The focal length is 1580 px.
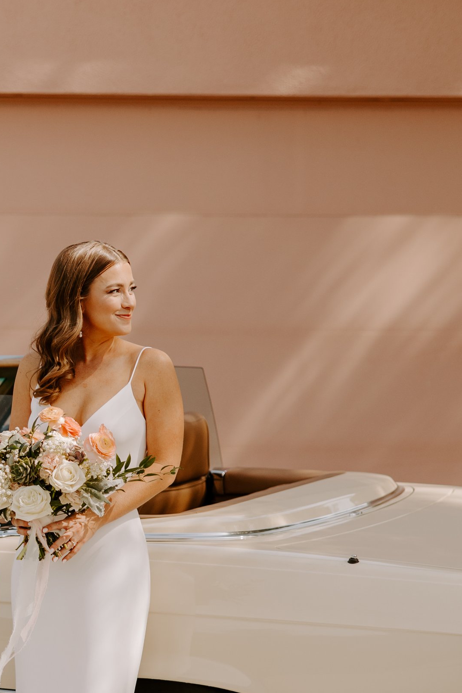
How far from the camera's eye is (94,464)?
4.02m

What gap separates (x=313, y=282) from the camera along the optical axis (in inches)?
352

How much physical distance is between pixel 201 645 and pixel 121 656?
0.25m

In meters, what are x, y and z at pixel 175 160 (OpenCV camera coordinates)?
(-0.31, -1.03, 8.91)

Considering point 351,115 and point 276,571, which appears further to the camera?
point 351,115

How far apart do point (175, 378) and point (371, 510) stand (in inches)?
36.6

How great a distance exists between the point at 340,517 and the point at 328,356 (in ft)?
13.6

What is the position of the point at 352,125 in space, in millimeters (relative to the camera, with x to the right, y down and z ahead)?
(670, -1215, 8969)

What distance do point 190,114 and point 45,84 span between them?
32.0 inches

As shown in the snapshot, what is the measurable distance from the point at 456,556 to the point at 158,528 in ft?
2.81

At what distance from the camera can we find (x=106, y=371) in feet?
14.4

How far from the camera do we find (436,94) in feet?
29.1

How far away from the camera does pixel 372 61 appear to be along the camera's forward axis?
8833mm

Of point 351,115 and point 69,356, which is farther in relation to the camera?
point 351,115

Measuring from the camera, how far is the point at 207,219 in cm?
890

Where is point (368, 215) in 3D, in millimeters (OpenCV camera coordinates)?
(762, -722, 8957)

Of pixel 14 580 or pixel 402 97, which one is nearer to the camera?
pixel 14 580

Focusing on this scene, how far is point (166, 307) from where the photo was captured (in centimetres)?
889

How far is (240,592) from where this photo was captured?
4.36 metres

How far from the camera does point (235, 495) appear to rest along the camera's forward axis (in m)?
5.58

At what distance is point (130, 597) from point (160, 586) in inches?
6.9
